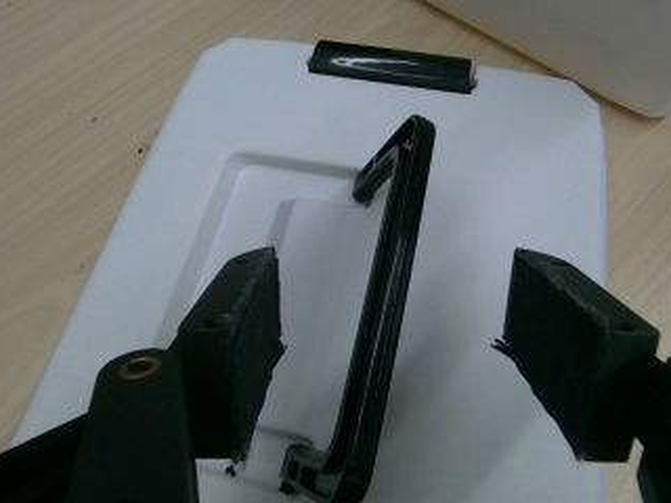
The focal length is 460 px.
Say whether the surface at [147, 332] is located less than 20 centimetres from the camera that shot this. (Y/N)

Y

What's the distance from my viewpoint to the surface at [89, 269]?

19.8 centimetres

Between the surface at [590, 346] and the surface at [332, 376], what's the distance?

8.7 centimetres

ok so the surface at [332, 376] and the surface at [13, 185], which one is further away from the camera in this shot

the surface at [13, 185]

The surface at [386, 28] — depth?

23.8 centimetres

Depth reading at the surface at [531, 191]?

16.5 centimetres

